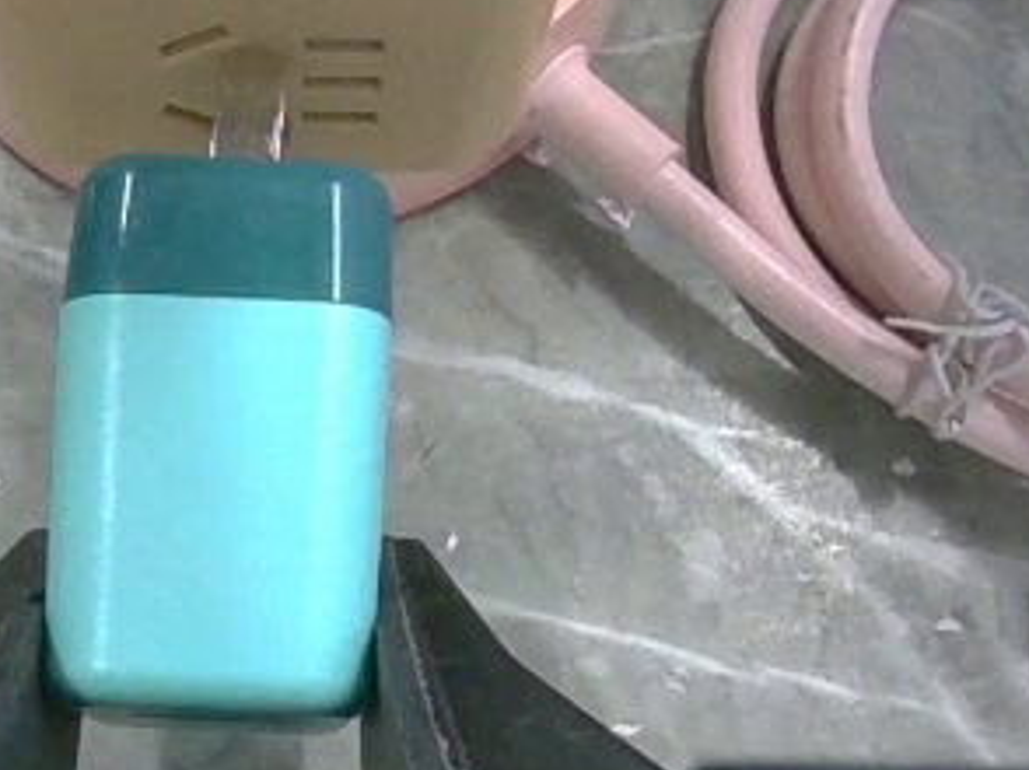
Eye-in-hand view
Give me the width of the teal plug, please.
Approx. 2.6 centimeters.
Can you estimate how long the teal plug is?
Approx. 4.4 centimeters.
